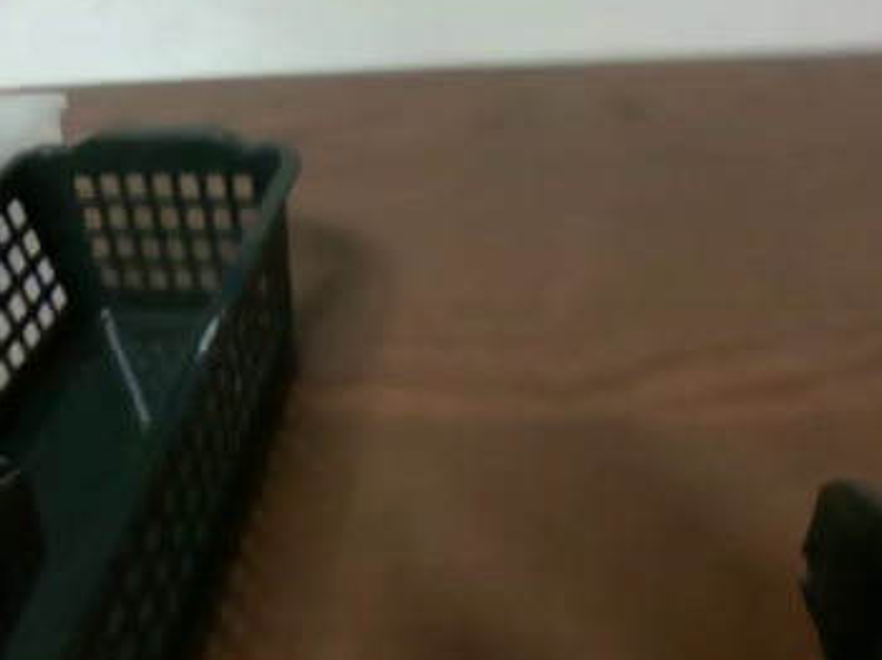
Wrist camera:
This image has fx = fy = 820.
Fingertips to the black container at 97,366, what's the distance? Around 304 mm
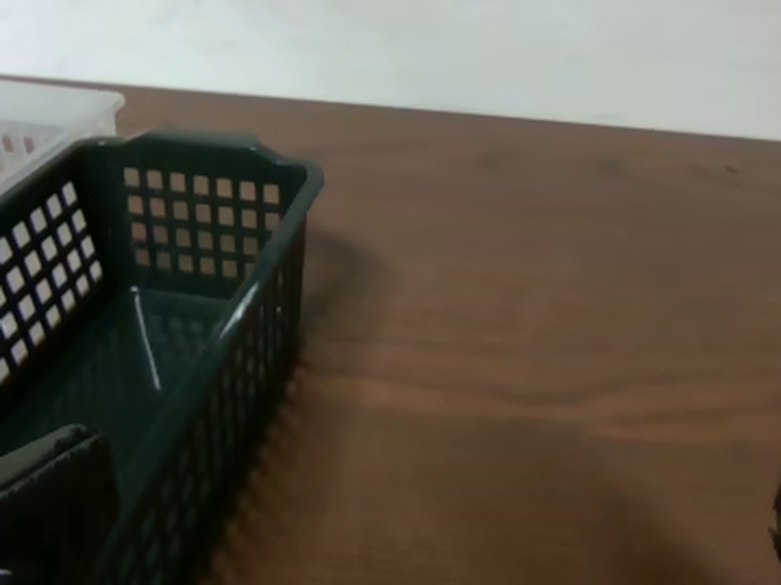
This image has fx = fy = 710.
Fingertips to the black basket at 77,346, what's the distance? Around 310 mm
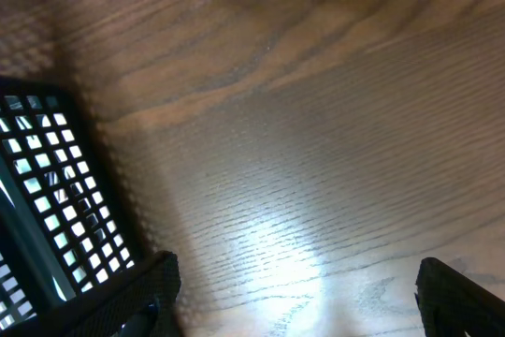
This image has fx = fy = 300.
Fingertips to the black basket at 50,187, what's the distance? Around 180 mm
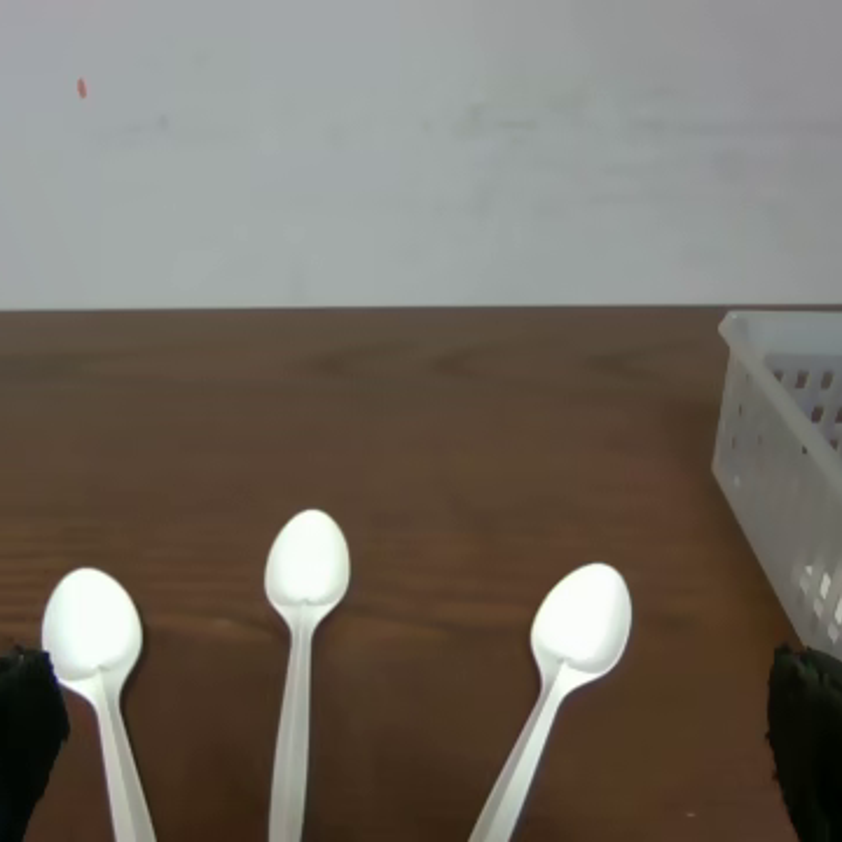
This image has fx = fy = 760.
Fingertips to the spoons at 302,611, what's the distance? Around 235 mm
